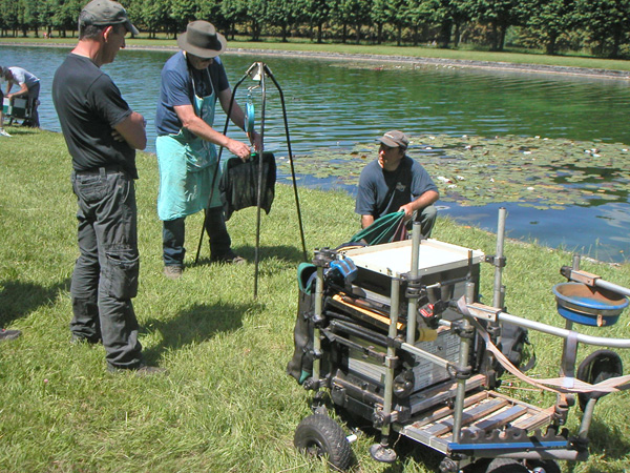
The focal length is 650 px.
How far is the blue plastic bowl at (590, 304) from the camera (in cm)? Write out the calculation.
Opposite edges: (552, 287), (626, 306)
True span ≈ 31.4 cm
Span in pixels = √((626 − 552)² + (306 − 287)²) = 76 px
Distance = focal length × true span / span in pixels = 650 × 31.4 / 76 = 268.6 cm
